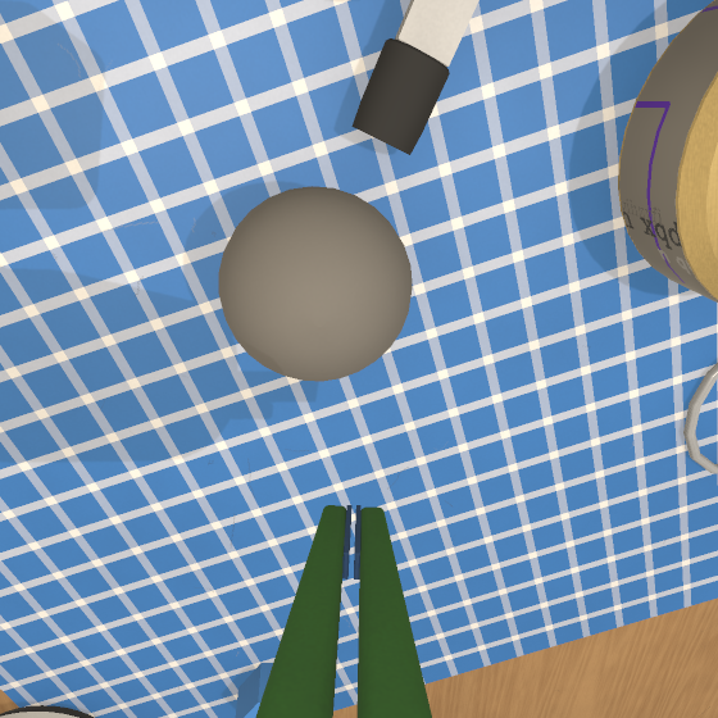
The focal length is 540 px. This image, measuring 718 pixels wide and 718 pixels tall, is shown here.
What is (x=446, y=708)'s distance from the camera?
257 mm

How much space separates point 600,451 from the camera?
0.197 metres

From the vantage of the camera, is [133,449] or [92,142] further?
[133,449]

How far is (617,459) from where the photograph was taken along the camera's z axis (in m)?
0.199

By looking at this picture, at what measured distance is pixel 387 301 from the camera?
0.390ft

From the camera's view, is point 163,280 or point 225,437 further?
point 225,437

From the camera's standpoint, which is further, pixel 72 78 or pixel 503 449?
pixel 503 449

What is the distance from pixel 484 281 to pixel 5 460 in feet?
0.537

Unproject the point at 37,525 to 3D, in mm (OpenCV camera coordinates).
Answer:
(-112, 58, 187)

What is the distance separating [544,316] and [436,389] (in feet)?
0.136

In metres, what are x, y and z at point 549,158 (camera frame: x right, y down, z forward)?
(0.053, -0.056, 0.150)

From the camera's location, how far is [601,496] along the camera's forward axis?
0.678 feet

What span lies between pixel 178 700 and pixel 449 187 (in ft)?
0.782

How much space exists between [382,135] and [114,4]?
69mm

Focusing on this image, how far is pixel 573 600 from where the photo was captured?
23.1 centimetres

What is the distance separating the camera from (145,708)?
0.770ft

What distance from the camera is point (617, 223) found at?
0.525 feet

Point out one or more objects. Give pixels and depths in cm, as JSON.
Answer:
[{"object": "plug", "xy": [413, 72], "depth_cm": 12.4}, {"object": "ball", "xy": [316, 283], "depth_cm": 11.1}]
